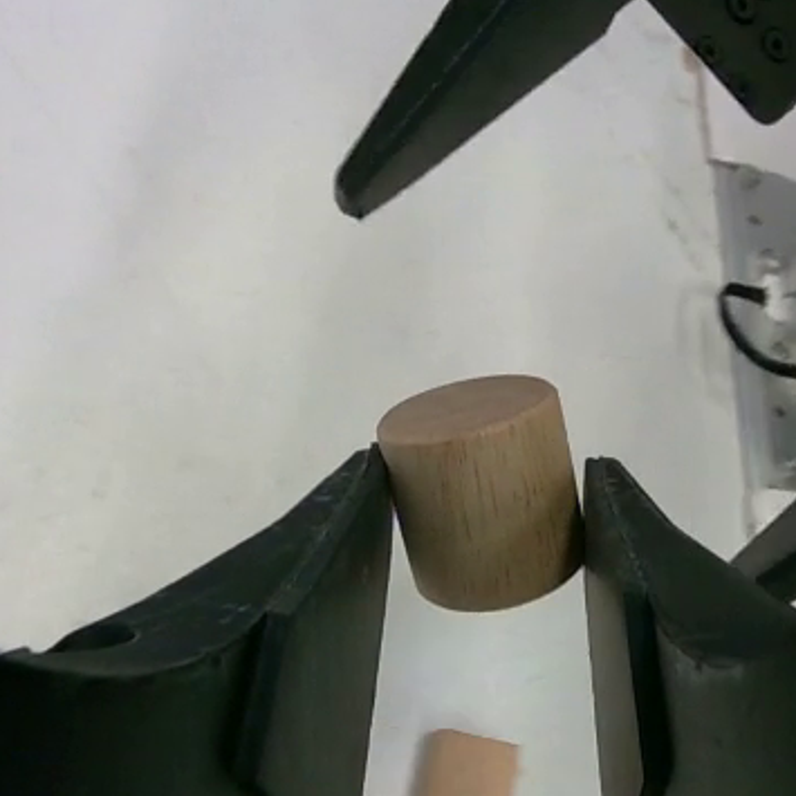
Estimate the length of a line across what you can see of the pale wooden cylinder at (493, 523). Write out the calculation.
Actual size ≈ 4.3 cm
Opposite edges: (458, 381), (514, 605)
Size in pixels = √((514 − 458)² + (605 − 381)²) = 231 px
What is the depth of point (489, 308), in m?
0.41
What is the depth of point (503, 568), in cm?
15.0
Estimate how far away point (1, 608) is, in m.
0.29
